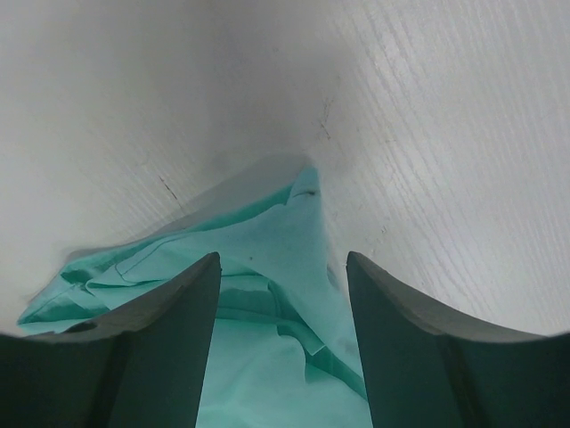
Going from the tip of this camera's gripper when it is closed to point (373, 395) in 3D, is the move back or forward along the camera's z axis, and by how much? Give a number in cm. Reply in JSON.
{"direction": "back", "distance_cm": 4.3}

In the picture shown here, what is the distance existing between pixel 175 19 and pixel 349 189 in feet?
0.360

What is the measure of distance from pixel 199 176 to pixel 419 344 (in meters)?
0.138

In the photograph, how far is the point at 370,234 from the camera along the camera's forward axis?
19.2cm

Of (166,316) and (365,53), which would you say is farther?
(365,53)

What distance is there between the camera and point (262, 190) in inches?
7.13

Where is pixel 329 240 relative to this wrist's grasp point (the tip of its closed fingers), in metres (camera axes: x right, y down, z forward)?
(0.026, -0.006, 0.046)

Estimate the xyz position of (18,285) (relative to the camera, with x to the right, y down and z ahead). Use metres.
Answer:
(-0.175, 0.044, 0.224)

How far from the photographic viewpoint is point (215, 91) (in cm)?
15.7

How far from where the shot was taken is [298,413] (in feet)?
0.749

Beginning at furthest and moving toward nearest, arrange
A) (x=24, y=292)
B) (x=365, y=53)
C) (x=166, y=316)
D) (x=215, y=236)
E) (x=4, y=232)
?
(x=24, y=292) → (x=4, y=232) → (x=215, y=236) → (x=365, y=53) → (x=166, y=316)

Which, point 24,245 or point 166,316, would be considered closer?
point 166,316

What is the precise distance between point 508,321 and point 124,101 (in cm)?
25.6

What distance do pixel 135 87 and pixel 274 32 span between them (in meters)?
0.068

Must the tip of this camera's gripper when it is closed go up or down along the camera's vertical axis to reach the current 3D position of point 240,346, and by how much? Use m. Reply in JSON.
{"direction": "down", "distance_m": 0.051}

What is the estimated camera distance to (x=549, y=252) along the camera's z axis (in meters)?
0.192

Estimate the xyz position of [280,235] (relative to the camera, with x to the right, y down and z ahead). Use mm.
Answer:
(-3, 8, 163)

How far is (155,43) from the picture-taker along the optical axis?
0.147 metres

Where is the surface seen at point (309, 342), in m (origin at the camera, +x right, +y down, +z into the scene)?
(0.014, 0.072, 0.201)

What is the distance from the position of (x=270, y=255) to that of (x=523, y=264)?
147 mm

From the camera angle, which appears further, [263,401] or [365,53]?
[263,401]

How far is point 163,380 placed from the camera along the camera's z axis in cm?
8.1

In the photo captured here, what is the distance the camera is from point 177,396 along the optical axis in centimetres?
9.1

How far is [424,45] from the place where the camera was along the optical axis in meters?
0.143

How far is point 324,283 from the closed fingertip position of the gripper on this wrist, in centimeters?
4.0

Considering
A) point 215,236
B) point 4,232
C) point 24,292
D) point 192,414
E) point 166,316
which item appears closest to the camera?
point 166,316

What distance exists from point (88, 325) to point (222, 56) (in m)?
0.120
